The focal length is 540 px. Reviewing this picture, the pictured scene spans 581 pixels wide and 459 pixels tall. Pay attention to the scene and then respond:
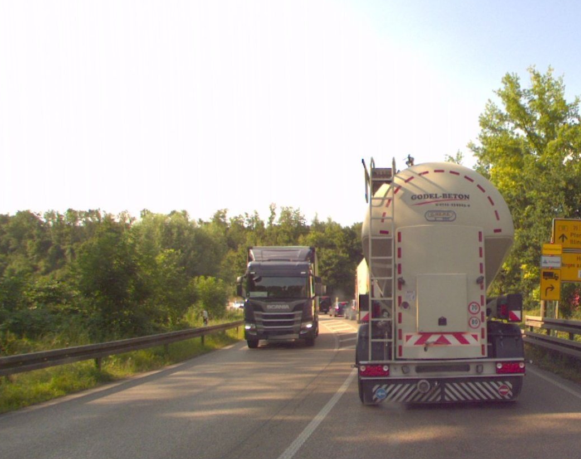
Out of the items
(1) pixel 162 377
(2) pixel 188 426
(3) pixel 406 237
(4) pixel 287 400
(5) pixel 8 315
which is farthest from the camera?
(5) pixel 8 315

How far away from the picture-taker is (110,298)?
20.1 meters

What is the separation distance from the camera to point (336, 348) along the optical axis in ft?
62.1

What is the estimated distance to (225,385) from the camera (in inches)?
438

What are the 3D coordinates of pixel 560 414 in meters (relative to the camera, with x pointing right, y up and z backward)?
(3.60, -2.43, -6.44)

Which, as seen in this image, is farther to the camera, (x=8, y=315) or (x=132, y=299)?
(x=132, y=299)

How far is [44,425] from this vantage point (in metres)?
8.22

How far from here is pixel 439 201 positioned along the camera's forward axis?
8.04 m

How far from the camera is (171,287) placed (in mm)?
24367

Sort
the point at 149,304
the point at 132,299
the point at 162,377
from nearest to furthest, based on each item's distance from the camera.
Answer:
1. the point at 162,377
2. the point at 132,299
3. the point at 149,304

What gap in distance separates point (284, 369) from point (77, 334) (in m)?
7.11

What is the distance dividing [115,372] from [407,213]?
868cm

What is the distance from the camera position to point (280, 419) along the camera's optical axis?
7.24 meters

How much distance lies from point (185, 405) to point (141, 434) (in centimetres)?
197

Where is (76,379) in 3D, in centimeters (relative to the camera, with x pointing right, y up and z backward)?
(-403, -300, -1196)

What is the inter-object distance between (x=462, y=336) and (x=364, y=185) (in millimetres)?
2663

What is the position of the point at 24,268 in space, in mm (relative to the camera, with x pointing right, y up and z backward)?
(-9156, -1585, -23048)

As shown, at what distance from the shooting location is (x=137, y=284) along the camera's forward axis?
21.1 metres

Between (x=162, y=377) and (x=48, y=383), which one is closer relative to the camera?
(x=48, y=383)

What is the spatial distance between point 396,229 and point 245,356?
1065 centimetres

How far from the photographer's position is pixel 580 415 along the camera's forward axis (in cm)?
638

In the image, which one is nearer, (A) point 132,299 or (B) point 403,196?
(B) point 403,196

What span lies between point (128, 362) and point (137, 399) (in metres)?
5.54
